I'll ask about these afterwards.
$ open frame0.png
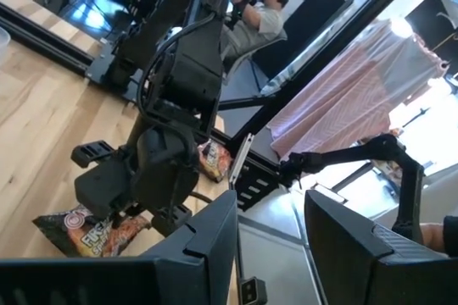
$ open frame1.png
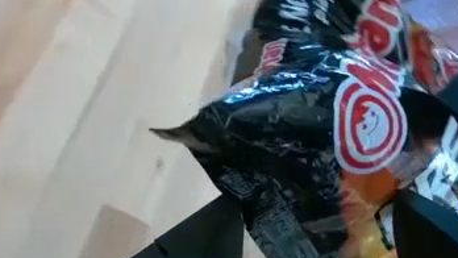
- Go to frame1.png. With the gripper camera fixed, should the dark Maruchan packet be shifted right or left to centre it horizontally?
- Left
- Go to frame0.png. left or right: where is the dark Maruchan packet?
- Left
